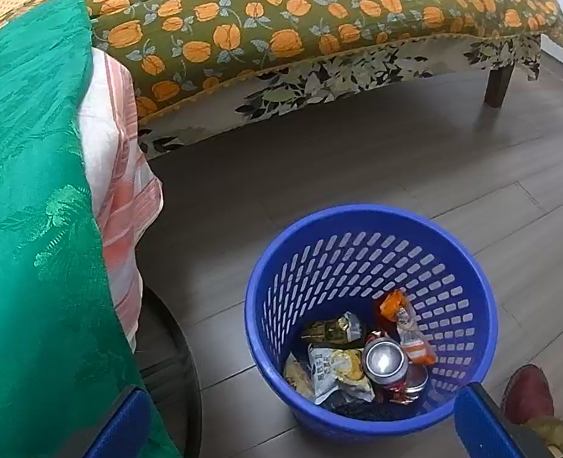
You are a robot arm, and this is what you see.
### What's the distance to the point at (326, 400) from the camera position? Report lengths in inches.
17.3 in

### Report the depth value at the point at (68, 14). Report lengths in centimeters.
44.2 cm

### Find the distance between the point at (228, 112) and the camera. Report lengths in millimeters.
681 mm

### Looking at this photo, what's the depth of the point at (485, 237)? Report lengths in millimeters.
711 mm

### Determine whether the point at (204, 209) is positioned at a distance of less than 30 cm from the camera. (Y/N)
N

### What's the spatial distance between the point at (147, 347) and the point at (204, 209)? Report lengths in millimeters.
321 mm

